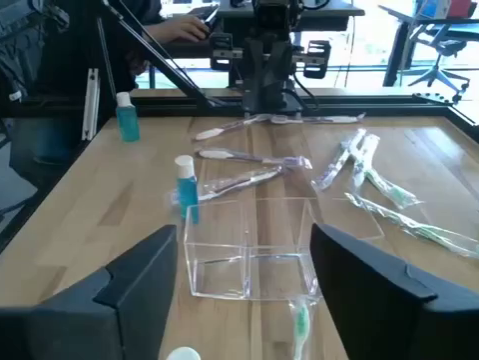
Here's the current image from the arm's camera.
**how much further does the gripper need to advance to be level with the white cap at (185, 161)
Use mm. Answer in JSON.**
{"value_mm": 269}

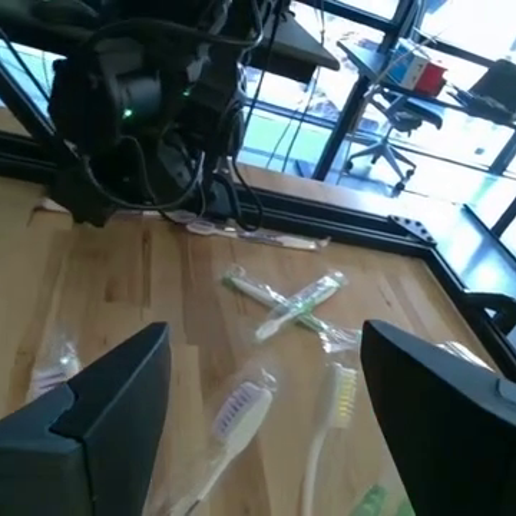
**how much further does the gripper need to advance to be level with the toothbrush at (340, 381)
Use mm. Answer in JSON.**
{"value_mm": 90}

